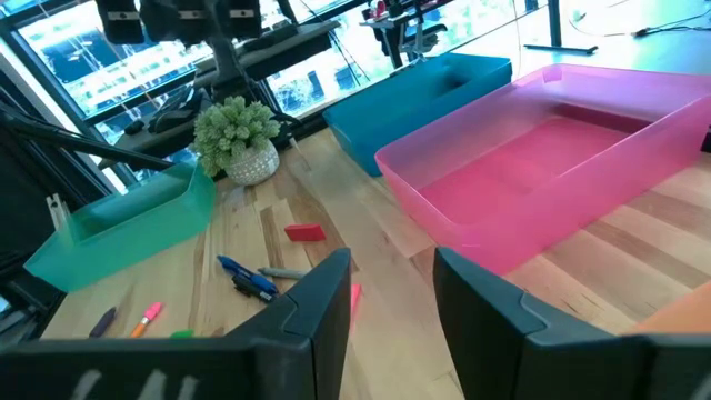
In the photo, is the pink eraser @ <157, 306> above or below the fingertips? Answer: below
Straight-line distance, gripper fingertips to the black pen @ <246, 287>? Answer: approx. 0.313 metres
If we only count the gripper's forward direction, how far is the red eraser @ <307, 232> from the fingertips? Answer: approx. 0.286 metres
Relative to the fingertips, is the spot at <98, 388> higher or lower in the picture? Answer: lower
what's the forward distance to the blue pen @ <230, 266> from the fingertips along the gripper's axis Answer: approx. 0.266 metres
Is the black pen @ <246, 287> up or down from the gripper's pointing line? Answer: down
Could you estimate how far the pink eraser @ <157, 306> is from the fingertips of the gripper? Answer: approx. 0.408 metres
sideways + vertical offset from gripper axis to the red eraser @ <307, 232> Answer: 0.076 metres to the left / 0.127 metres down
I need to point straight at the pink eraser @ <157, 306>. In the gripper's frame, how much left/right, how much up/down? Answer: 0.250 metres to the left / 0.204 metres down
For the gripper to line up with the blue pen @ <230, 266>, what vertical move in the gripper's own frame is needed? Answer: 0.161 metres down
